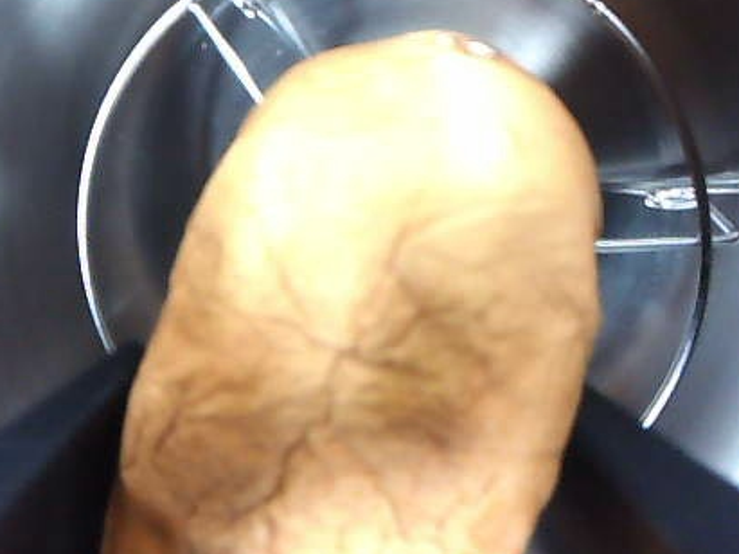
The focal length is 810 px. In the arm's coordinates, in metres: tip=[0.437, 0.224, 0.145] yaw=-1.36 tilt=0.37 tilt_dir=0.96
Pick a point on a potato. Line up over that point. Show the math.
Potato: pixel (360, 339)
Spot straight below the gripper: (326, 366)
Offset right in the image ≈ 0.014 m
Offset up in the image ≈ 0.018 m
Image right, in the arm's axes = (cos(yaw), sin(yaw)) = (cos(-1.36), sin(-1.36)) = (0.209, -0.978)
Image up, in the arm's axes = (-sin(yaw), cos(yaw)) = (0.978, 0.209)
Move = offset right × image right + offset up × image up = 0.014 × (0.209, -0.978) + 0.018 × (0.978, 0.209) = (0.021, -0.010) m
Target = tip + move = (0.437, 0.224) + (0.021, -0.010) = (0.458, 0.214) m
Length of the move = √(0.021² + (-0.010)²) = 0.023 m
Lined up before moving (within 0.02 m)? 0.023 ≥ 0.02, so no
